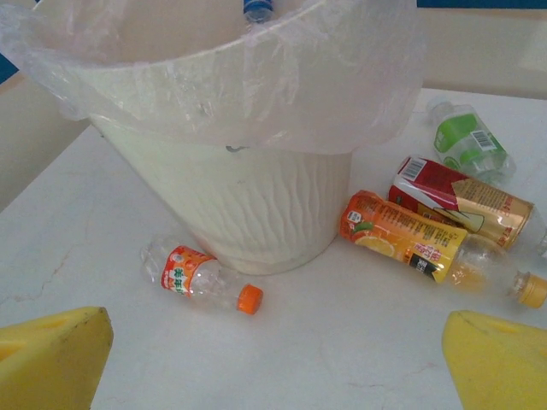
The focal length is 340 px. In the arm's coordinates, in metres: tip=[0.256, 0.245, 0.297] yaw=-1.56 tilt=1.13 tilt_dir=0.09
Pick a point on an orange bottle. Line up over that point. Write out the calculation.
Orange bottle: at (411, 243)
Where the gripper would land: below the picture
Gap right in the picture ≈ 0.105 m
Gap up in the picture ≈ 0.152 m
Picture right, in the arm's axes = (cos(yaw), sin(yaw)) = (cos(-1.56), sin(-1.56)) = (0.011, -1.000)
Picture up, in the arm's axes = (-sin(yaw), cos(yaw)) = (1.000, 0.011)
Move = gap right × picture right + gap up × picture up = 0.105 × (0.011, -1.000) + 0.152 × (1.000, 0.011) = (0.153, -0.103) m
Goal = tip + move = (0.256, 0.245) + (0.153, -0.103) = (0.409, 0.142) m
Distance to move = √(0.153² + (-0.103)²) = 0.184 m
Already lined up (within 0.02 m)? 0.184 ≥ 0.02, so no
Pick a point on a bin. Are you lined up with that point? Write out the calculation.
Bin: at (256, 213)
Where the gripper would land: below the picture
Gap right in the picture ≈ -0.040 m
Gap up in the picture ≈ 0.142 m
Picture right, in the arm's axes = (cos(yaw), sin(yaw)) = (cos(-1.56), sin(-1.56)) = (0.011, -1.000)
Picture up, in the arm's axes = (-sin(yaw), cos(yaw)) = (1.000, 0.011)
Move = gap right × picture right + gap up × picture up = -0.040 × (0.011, -1.000) + 0.142 × (1.000, 0.011) = (0.142, 0.042) m
Goal = tip + move = (0.256, 0.245) + (0.142, 0.042) = (0.398, 0.287) m
Distance to move = √(0.142² + 0.042²) = 0.148 m
Lined up (within 0.02 m)? 0.148 ≥ 0.02, so no
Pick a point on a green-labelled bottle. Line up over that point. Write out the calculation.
Green-labelled bottle: at (467, 141)
Where the gripper would land: below the picture
Gap right in the picture ≈ 0.201 m
Gap up in the picture ≈ 0.284 m
Picture right, in the arm's axes = (cos(yaw), sin(yaw)) = (cos(-1.56), sin(-1.56)) = (0.011, -1.000)
Picture up, in the arm's axes = (-sin(yaw), cos(yaw)) = (1.000, 0.011)
Move = gap right × picture right + gap up × picture up = 0.201 × (0.011, -1.000) + 0.284 × (1.000, 0.011) = (0.286, -0.198) m
Goal = tip + move = (0.256, 0.245) + (0.286, -0.198) = (0.542, 0.047) m
Distance to move = √(0.286² + (-0.198)²) = 0.348 m
Already lined up (within 0.02 m)? 0.348 ≥ 0.02, so no
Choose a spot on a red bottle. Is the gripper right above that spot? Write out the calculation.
Red bottle: at (461, 201)
Where the gripper would land: below the picture
Gap right in the picture ≈ 0.165 m
Gap up in the picture ≈ 0.192 m
Picture right, in the arm's axes = (cos(yaw), sin(yaw)) = (cos(-1.56), sin(-1.56)) = (0.011, -1.000)
Picture up, in the arm's axes = (-sin(yaw), cos(yaw)) = (1.000, 0.011)
Move = gap right × picture right + gap up × picture up = 0.165 × (0.011, -1.000) + 0.192 × (1.000, 0.011) = (0.194, -0.163) m
Goal = tip + move = (0.256, 0.245) + (0.194, -0.163) = (0.450, 0.082) m
Distance to move = √(0.194² + (-0.163)²) = 0.253 m
Lined up (within 0.02 m)? 0.253 ≥ 0.02, so no
